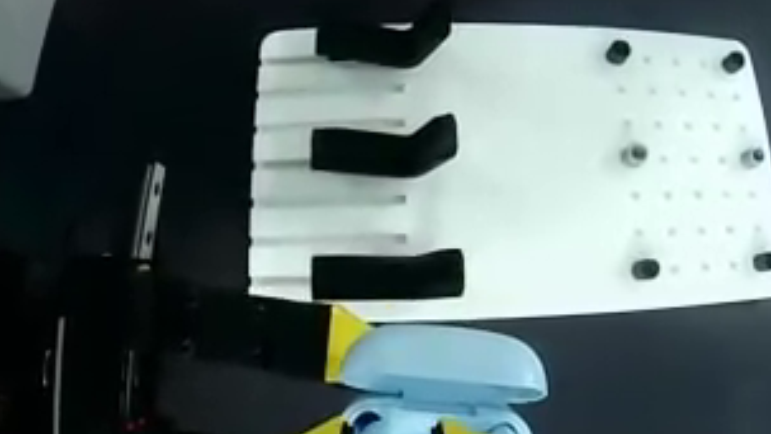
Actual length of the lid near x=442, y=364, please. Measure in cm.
4.4 centimeters

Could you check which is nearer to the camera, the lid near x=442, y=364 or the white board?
the lid

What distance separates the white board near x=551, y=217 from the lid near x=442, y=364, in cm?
16.6 centimeters

